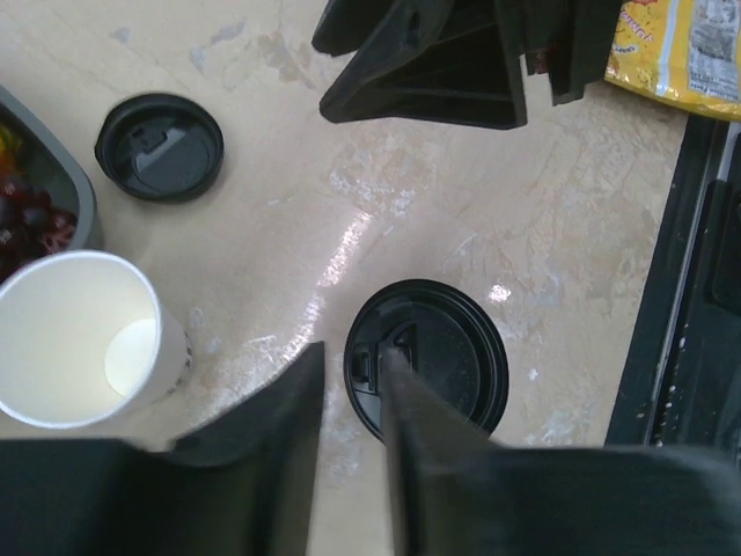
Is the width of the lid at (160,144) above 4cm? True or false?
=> true
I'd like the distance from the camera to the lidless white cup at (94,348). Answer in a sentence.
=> The estimated depth of the lidless white cup at (94,348) from the camera is 30.7cm.
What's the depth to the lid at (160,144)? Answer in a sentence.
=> In this image, the depth of the lid at (160,144) is roughly 36.0cm.
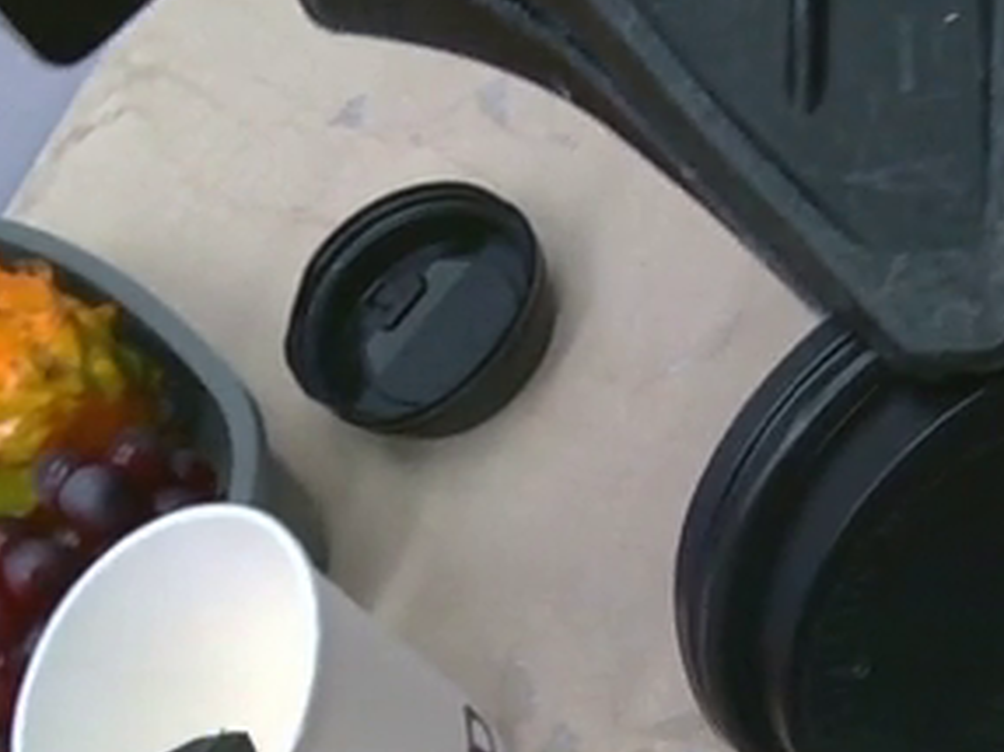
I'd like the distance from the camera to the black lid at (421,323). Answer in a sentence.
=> The estimated depth of the black lid at (421,323) from the camera is 46.1cm.
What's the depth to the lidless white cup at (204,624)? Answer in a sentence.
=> In this image, the depth of the lidless white cup at (204,624) is roughly 34.7cm.
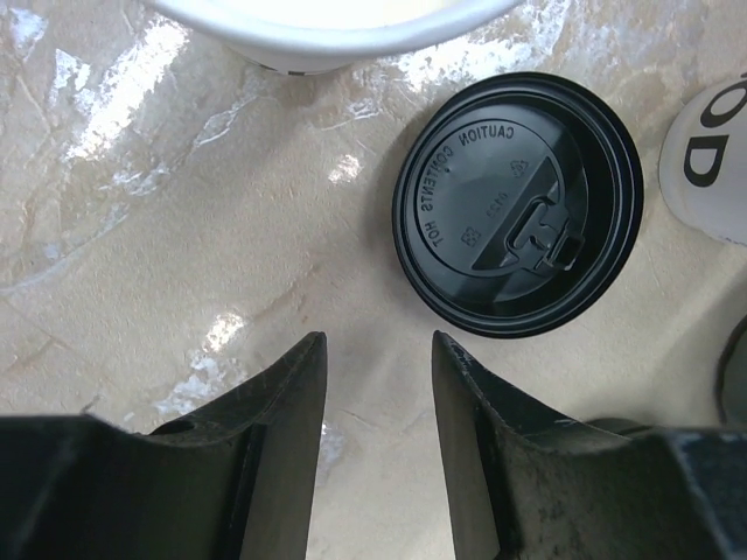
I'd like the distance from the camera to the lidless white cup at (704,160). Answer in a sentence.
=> The estimated depth of the lidless white cup at (704,160) from the camera is 16.2cm.
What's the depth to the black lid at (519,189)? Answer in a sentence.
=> In this image, the depth of the black lid at (519,189) is roughly 17.1cm.
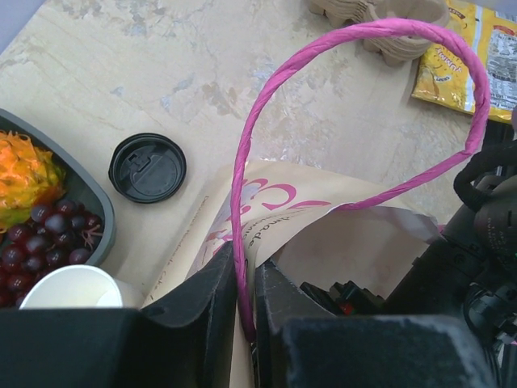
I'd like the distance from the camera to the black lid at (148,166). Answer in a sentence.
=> The estimated depth of the black lid at (148,166) from the camera is 40.4cm.
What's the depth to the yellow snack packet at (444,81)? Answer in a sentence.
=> In this image, the depth of the yellow snack packet at (444,81) is roughly 46.2cm.
